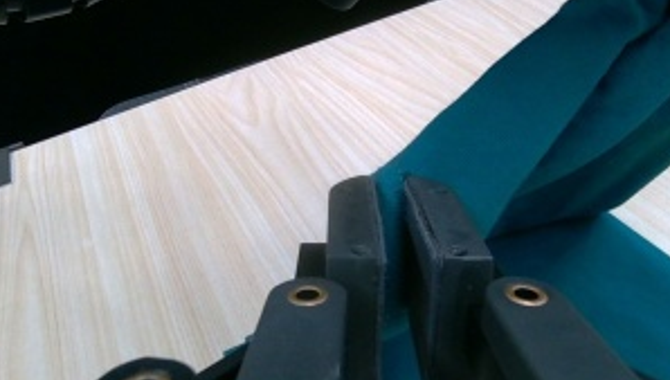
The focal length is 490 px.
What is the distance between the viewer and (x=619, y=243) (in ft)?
0.855

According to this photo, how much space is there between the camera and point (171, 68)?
1.247 metres

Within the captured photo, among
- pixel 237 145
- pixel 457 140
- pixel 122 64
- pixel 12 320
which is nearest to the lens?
pixel 457 140

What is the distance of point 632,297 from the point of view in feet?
0.795

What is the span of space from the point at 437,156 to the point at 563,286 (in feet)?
0.491

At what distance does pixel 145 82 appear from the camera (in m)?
1.223

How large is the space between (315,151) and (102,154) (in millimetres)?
162

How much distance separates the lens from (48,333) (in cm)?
26.7

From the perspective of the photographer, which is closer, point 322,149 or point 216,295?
point 216,295

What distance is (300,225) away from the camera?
0.990 feet

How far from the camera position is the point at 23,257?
0.307 meters

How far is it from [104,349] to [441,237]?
0.235 metres

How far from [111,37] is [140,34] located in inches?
2.47

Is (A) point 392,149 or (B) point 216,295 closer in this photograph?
(B) point 216,295

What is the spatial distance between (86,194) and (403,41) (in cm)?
29.0

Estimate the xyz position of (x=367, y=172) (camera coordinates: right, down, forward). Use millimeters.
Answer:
(22, -12, 330)

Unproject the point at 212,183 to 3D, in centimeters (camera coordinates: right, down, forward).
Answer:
(-8.4, -0.5, 33.6)

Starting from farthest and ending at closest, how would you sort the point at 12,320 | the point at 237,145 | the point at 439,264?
the point at 237,145, the point at 12,320, the point at 439,264

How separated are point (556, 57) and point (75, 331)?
0.876 ft

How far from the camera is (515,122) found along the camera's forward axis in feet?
0.472

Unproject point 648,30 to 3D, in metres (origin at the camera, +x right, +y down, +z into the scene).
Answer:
(0.094, -0.048, 0.144)

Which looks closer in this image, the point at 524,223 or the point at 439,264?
the point at 439,264

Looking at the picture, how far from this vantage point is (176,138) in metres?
0.375
